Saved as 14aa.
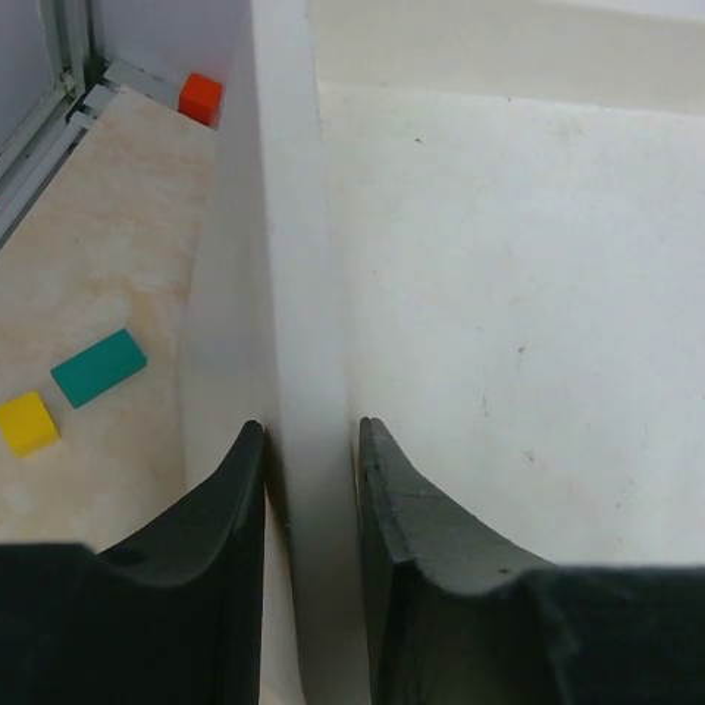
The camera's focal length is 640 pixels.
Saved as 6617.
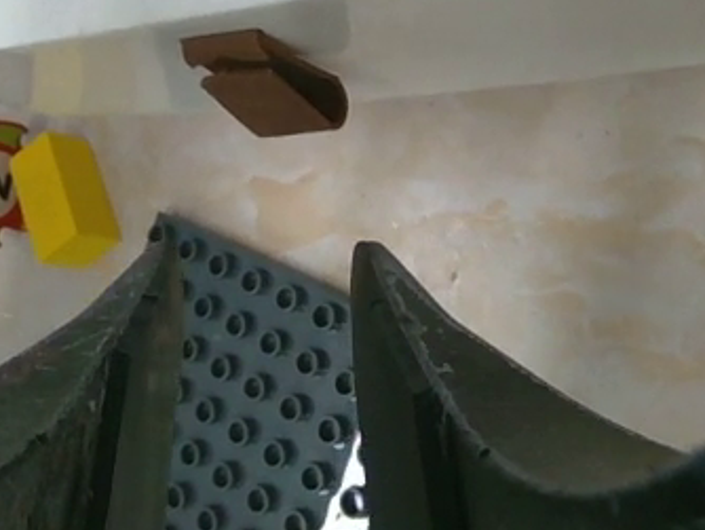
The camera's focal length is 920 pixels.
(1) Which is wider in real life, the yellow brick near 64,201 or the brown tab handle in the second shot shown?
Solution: The yellow brick
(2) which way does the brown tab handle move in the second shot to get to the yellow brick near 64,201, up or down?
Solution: Down
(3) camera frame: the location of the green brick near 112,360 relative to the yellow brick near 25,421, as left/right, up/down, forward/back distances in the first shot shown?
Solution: 3.6 centimeters to the right / 3.3 centimeters up / 3.6 centimeters forward
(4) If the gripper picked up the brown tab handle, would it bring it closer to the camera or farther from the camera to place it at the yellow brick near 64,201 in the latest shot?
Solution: Farther
